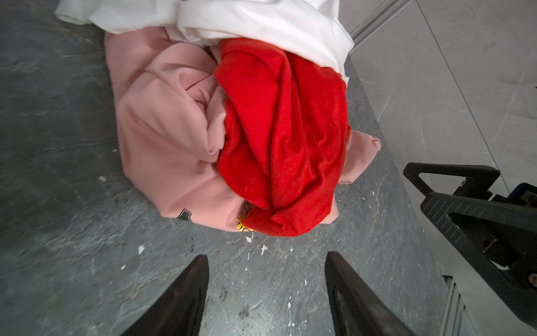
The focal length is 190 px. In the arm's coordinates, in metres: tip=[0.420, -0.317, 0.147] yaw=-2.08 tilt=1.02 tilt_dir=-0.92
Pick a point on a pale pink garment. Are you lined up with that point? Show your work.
Pale pink garment: at (162, 139)
Going straight down, the gripper lands at: (197, 261)
Gap right in the image ~ -0.057 m
Gap up in the image ~ 0.091 m
Image right, in the arm's axes = (cos(yaw), sin(yaw)) = (cos(-2.08), sin(-2.08)) = (-0.487, -0.873)
Image up, in the arm's axes = (-sin(yaw), cos(yaw)) = (0.873, -0.487)
Move = gap right * image right + gap up * image up = -0.057 * (-0.487, -0.873) + 0.091 * (0.873, -0.487) = (0.107, 0.005) m
Target = tip + move = (0.420, -0.317) + (0.107, 0.005) = (0.527, -0.312) m
Length of the move = sqrt(0.107**2 + 0.005**2) = 0.107 m
Lined up (within 0.02 m)? 0.107 >= 0.02, so no
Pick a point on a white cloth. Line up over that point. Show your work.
White cloth: at (261, 20)
Going straight down, the gripper lands at: (197, 261)
Gap right in the image ~ -0.006 m, after correcting for the viewing angle (in raw pixels, the point is right of the landing spot)
Gap up in the image ~ 0.177 m
Image right, in the arm's axes = (cos(yaw), sin(yaw)) = (cos(-2.08), sin(-2.08)) = (-0.487, -0.873)
Image up, in the arm's axes = (-sin(yaw), cos(yaw)) = (0.873, -0.487)
Move = gap right * image right + gap up * image up = -0.006 * (-0.487, -0.873) + 0.177 * (0.873, -0.487) = (0.157, -0.081) m
Target = tip + move = (0.420, -0.317) + (0.157, -0.081) = (0.577, -0.398) m
Length of the move = sqrt(0.157**2 + (-0.081)**2) = 0.177 m
Lined up already (within 0.02 m)? 0.177 >= 0.02, so no
